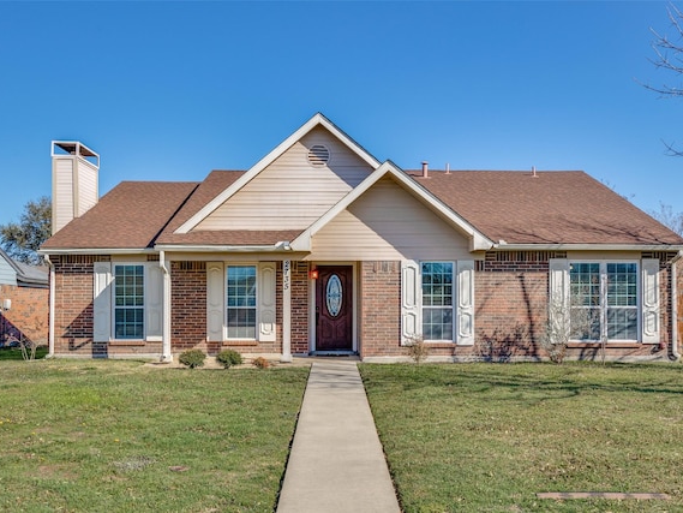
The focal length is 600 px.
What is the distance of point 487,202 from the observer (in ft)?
55.5

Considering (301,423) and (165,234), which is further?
(165,234)

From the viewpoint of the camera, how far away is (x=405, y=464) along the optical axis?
6.16 meters

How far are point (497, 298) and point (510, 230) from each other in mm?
1849

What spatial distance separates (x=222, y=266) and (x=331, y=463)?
947 cm

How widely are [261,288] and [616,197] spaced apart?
1048 cm

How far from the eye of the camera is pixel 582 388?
10675mm

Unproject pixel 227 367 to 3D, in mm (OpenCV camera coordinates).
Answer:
(-2532, 2453, 13349)

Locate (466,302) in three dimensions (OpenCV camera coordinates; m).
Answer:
(3.05, 1.11, 14.52)

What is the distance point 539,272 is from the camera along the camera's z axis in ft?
48.1

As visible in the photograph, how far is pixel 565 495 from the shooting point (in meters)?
5.24

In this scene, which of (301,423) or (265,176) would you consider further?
(265,176)

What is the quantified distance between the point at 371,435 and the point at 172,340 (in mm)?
8931

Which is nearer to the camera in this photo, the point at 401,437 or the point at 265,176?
the point at 401,437

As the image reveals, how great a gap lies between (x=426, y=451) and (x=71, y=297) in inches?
470

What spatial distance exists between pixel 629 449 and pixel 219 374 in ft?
26.7

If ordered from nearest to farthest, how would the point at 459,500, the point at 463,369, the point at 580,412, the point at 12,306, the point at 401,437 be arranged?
the point at 459,500 < the point at 401,437 < the point at 580,412 < the point at 463,369 < the point at 12,306

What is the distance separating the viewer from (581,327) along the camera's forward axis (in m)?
14.3

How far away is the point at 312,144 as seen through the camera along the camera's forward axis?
1537 cm

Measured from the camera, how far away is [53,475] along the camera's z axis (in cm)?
596

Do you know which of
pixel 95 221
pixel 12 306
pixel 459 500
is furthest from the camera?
pixel 12 306

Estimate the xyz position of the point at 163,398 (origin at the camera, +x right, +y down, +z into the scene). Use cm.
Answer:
(-290, 231, 983)

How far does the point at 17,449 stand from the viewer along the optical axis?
6.92 meters
